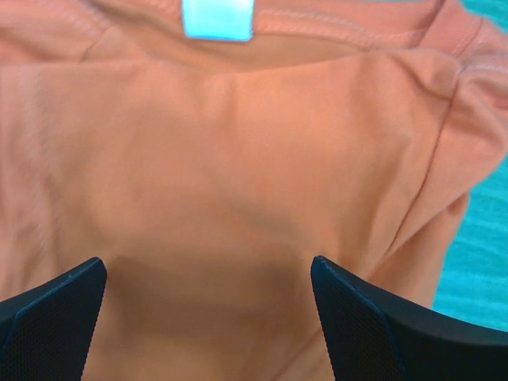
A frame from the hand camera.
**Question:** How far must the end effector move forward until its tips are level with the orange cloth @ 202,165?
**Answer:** That'd be 0.042 meters.

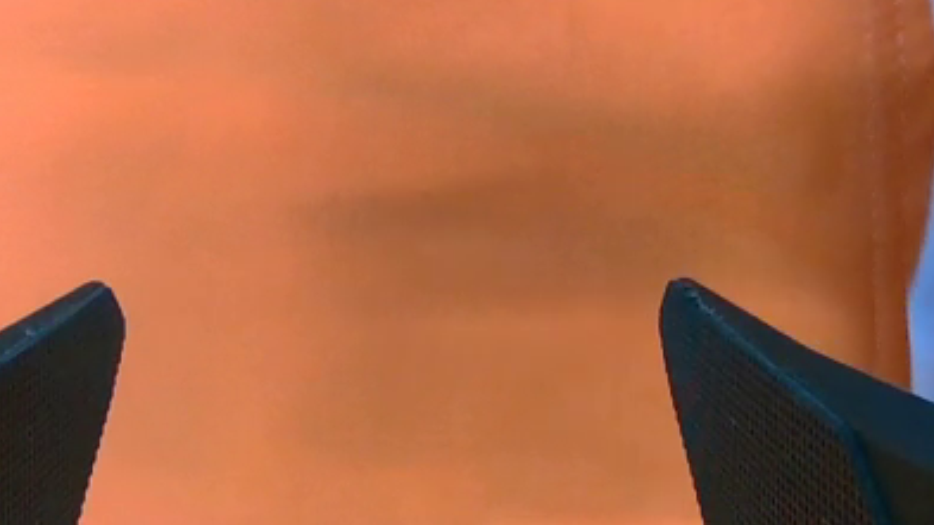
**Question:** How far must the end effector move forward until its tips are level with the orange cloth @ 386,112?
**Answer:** That'd be 0.058 meters.

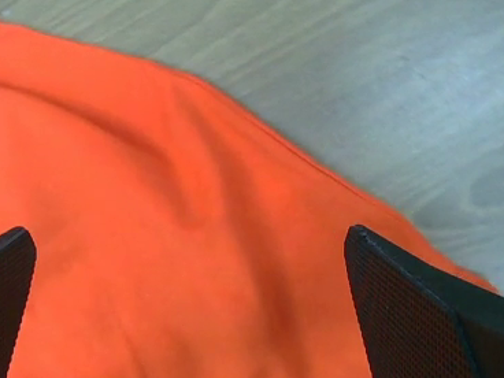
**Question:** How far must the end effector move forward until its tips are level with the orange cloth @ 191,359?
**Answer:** That'd be 0.014 meters.

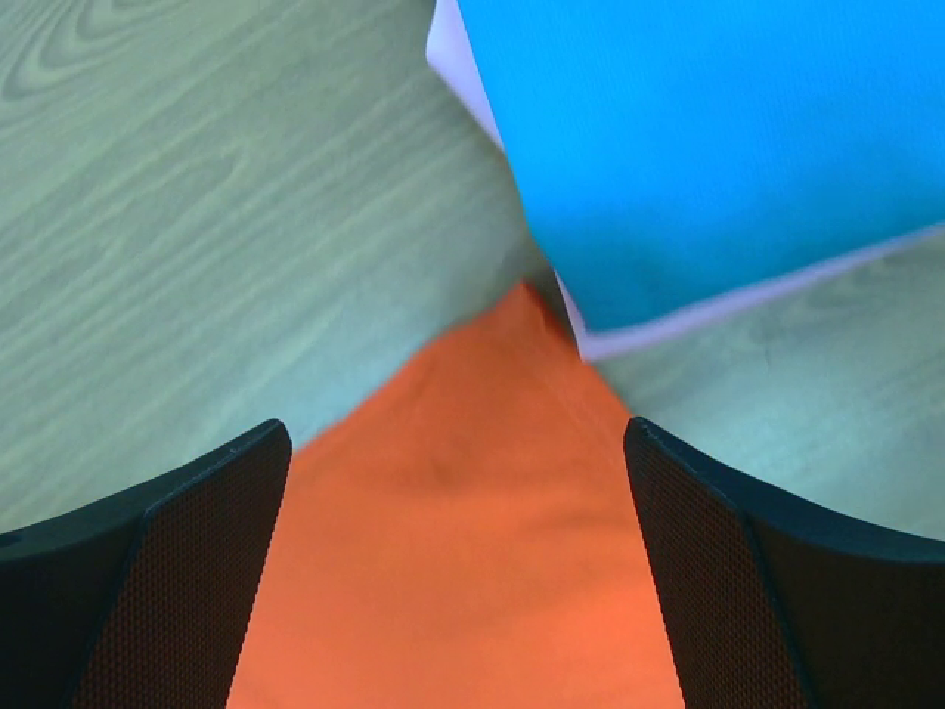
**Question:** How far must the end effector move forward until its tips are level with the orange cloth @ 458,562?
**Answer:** That'd be 0.006 meters.

